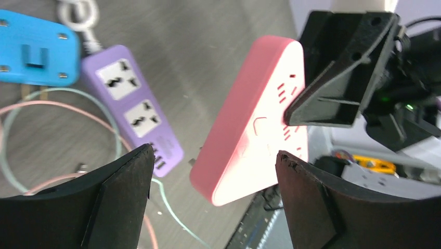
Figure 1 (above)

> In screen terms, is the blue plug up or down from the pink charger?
up
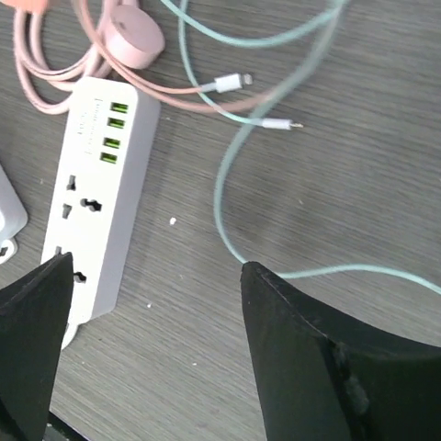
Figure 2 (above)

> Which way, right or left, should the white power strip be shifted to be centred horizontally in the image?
right
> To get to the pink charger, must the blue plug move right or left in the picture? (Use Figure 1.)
right
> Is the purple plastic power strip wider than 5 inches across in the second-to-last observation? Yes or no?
No.
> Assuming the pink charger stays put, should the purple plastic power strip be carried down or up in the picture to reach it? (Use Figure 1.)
down
